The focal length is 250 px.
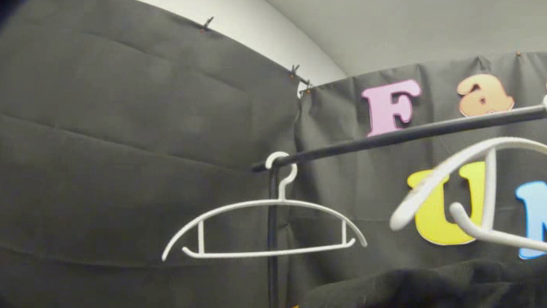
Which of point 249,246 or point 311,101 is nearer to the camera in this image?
point 249,246

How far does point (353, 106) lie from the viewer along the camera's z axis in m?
1.16

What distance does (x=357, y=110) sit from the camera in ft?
3.72

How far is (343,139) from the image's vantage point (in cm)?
112.1

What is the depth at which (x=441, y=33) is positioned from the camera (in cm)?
193.1

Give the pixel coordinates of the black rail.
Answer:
(460, 124)

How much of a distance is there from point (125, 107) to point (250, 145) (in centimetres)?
53.3

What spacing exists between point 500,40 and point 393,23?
1.23m

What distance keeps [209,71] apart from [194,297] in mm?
973

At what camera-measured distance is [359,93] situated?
116.4cm

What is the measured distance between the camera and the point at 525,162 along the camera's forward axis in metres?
0.52

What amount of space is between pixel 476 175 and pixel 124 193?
112.6cm

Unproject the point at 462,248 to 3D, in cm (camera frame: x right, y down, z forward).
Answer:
(59.1, 33.8, 56.7)

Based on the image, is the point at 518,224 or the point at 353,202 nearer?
the point at 518,224

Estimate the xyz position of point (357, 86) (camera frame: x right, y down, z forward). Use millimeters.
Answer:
(418, -404, 1191)

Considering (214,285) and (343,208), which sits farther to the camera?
(343,208)

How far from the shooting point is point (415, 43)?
2.25m

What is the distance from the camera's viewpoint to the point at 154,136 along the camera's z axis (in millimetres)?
750
